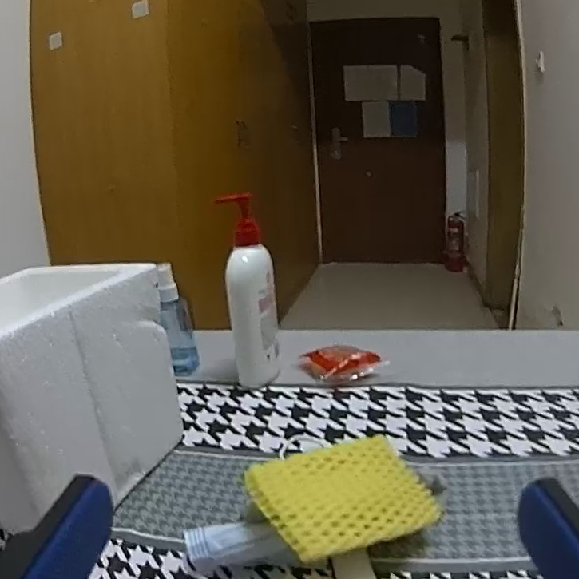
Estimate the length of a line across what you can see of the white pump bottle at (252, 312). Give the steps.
Actual span ≈ 20.0 cm
Opposite edges: (241, 193), (260, 385)
Apparent span = sqrt((260 - 241)^2 + (385 - 193)^2) = 193 px
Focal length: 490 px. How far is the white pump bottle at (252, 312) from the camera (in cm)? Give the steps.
Depth = focal length * actual span / apparent span = 490 * 20.0 / 193 = 50.8 cm
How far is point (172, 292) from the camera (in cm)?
53.6
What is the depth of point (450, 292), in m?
3.269
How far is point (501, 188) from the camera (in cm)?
262.0
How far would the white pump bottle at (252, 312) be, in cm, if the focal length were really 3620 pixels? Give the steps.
Depth = focal length * actual span / apparent span = 3620 * 20.0 / 193 = 375.1 cm
